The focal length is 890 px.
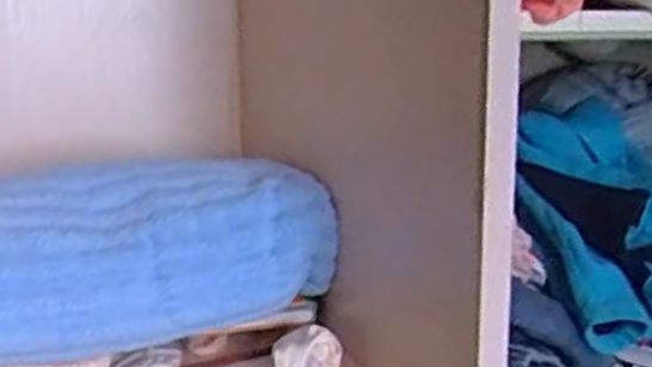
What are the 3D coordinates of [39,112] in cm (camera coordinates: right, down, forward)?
(-34.4, -8.5, 103.9)

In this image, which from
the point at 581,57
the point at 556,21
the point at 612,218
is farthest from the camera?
the point at 581,57

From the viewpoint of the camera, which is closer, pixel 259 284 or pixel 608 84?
pixel 259 284

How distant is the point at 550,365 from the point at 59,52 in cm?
65.2

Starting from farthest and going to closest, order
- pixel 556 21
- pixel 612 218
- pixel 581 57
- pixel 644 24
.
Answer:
pixel 581 57
pixel 612 218
pixel 644 24
pixel 556 21

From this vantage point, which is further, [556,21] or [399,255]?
[399,255]

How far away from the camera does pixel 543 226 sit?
0.980m

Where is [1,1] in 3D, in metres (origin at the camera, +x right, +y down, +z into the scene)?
(-0.377, -0.211, 1.006)

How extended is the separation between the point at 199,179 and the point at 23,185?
0.580 ft

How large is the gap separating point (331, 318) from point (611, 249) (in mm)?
307

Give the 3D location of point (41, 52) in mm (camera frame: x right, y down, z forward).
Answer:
(-340, -157, 1037)

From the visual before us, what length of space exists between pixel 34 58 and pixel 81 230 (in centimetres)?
31.9

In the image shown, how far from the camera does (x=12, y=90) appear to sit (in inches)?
40.44

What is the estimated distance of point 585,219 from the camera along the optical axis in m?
0.990

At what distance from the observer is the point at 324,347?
0.832 meters

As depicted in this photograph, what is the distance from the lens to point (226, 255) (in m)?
0.842

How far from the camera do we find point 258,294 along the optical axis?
0.843m

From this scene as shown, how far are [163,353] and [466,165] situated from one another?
0.339m

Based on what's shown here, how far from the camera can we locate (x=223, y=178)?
3.005 ft

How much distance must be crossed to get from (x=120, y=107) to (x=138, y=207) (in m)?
0.254

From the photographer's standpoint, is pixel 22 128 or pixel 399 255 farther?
pixel 22 128

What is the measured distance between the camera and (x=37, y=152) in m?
1.035

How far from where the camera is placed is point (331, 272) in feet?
3.078
